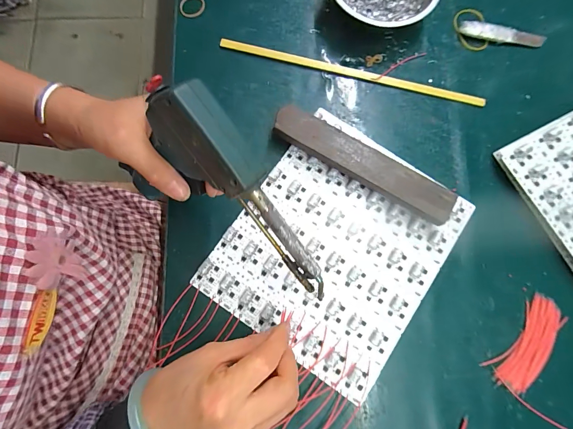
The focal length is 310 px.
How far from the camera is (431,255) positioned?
13.00 inches

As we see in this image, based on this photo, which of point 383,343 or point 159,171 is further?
point 383,343

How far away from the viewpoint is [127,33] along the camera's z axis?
4.108 feet

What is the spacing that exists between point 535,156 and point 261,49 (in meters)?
0.328

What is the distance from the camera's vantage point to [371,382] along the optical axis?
0.303m

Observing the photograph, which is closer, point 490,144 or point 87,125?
point 87,125

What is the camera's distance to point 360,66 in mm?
374

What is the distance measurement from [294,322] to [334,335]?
1.65 inches

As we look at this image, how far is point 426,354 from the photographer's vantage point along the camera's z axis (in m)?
0.313

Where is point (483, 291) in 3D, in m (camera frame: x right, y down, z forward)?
(0.205, 0.080, 0.327)

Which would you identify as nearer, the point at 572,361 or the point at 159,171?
the point at 159,171

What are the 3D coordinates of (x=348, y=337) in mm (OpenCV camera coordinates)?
(61, 122, 312)

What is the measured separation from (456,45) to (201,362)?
17.80 inches

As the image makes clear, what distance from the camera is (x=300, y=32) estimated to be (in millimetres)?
385

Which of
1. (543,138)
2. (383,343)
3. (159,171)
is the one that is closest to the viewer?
(159,171)

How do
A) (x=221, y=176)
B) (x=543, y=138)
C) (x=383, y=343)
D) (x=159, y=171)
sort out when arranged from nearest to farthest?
(x=221, y=176) < (x=159, y=171) < (x=383, y=343) < (x=543, y=138)

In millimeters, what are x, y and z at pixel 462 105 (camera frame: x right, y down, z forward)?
(207, -128, 368)

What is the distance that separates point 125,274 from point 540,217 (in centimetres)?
45.0

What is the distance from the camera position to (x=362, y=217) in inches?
13.31

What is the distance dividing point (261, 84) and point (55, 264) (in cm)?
27.6

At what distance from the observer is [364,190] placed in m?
0.343

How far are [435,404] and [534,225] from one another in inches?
8.54

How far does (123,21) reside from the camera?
1226 mm
